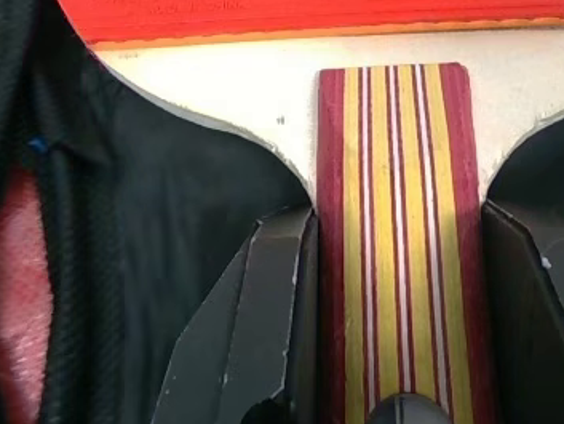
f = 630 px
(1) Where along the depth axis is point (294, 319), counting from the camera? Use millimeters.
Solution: 68 mm
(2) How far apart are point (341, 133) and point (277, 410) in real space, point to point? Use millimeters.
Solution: 48 mm
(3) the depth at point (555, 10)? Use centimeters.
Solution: 10.3 cm
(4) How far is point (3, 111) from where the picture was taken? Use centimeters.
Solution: 12.3 cm
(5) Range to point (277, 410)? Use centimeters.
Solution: 6.3 cm
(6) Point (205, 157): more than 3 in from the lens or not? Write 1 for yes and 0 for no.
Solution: 1
